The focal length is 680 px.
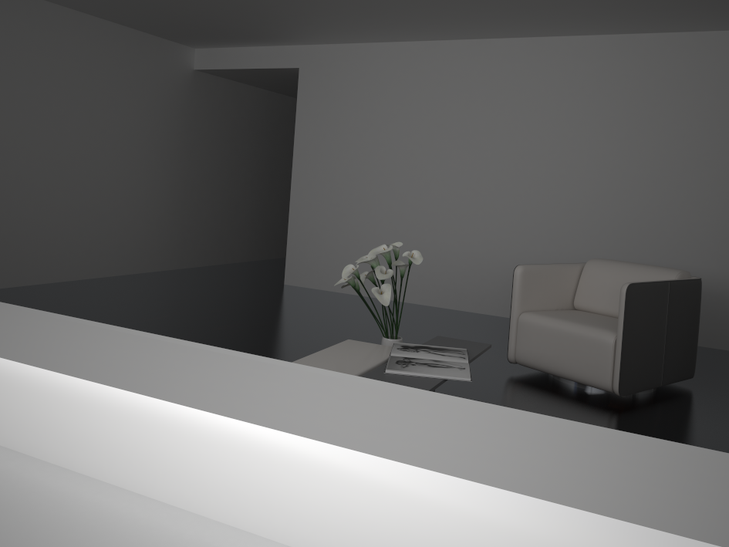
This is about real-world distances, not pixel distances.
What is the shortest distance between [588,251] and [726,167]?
1255mm

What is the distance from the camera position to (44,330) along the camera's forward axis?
566 millimetres

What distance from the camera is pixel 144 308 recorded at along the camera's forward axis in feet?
17.7

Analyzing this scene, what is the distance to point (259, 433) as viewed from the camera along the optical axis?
386mm

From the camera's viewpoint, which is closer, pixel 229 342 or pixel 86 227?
pixel 229 342

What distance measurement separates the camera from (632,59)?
5.45 m

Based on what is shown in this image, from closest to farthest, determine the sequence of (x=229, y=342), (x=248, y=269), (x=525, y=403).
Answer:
(x=525, y=403) < (x=229, y=342) < (x=248, y=269)

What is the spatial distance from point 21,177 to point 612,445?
248 inches

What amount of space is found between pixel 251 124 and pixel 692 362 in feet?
20.0

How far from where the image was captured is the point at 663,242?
18.0ft

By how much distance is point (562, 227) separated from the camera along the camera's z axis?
19.1ft

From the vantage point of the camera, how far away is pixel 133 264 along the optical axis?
23.4 feet

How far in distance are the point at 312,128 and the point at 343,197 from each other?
795 mm

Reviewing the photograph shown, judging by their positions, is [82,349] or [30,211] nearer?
[82,349]

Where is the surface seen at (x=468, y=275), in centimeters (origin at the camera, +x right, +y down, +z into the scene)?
(96, 1, 626)

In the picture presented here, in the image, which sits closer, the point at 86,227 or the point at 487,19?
the point at 487,19

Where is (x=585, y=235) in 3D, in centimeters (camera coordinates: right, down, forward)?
(188, -32, 576)

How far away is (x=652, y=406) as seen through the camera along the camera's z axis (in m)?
3.73

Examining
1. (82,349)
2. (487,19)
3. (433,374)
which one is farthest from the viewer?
(487,19)

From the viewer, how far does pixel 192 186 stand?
775 centimetres

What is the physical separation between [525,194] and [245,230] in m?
4.09

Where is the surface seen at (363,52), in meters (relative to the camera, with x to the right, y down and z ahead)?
(-0.01, -2.18, 6.54)

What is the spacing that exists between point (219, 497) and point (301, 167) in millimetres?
6697
